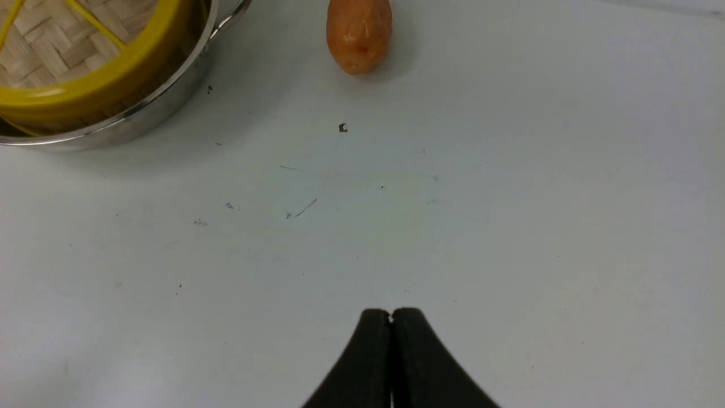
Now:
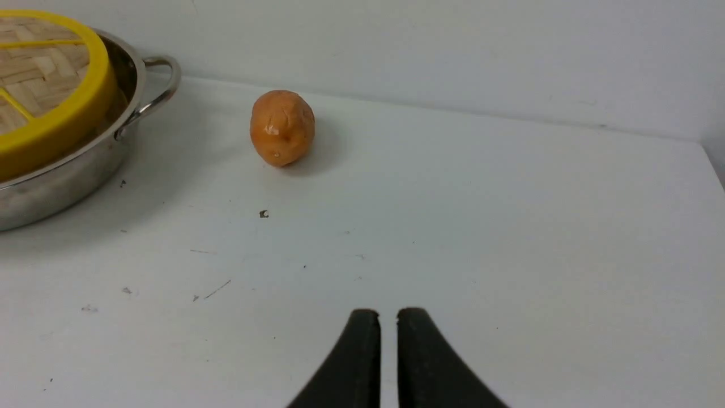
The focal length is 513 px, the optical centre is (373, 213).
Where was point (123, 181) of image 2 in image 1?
[210, 87]
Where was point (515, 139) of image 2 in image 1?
[611, 33]
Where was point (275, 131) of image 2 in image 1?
[353, 40]
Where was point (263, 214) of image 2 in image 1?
[342, 128]
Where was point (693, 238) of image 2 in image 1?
out of view
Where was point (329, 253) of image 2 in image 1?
[405, 173]
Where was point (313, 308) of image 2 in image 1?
[390, 230]
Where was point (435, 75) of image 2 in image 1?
out of view
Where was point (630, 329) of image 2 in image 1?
[687, 264]
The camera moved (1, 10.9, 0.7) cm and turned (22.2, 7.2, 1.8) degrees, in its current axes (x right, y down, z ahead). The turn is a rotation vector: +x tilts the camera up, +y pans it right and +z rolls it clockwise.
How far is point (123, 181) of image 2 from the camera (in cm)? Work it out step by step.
Match in image 1: (210, 87)
Lens distortion: small
Corrected for the turn = (210, 87) rotated by (-22.2, -7.2, -1.8) degrees = (138, 294)
Disparity in y = 294 - 181 = 113 px
Pixels from centre = 294 - 213 = 81 px
Depth = (focal length × move down - pixels from centre × move ahead) / disparity = (513 × 10.9 - 81 × 0.7) / 113 = (5591.7 - 56.7) / 113 = 5535 / 113 = 49.0 cm
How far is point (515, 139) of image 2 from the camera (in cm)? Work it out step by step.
Match in image 1: (611, 33)
Lens distortion: small
Corrected for the turn = (611, 33) rotated by (-22.2, -7.2, -1.8) degrees = (523, 237)
Disparity in y = 237 - 139 = 98 px
Pixels from centre = 237 - 213 = 24 px
Depth = (focal length × move down - pixels from centre × move ahead) / disparity = (513 × 10.9 - 24 × 0.7) / 98 = (5591.7 - 16.8) / 98 = 5574.9 / 98 = 56.9 cm
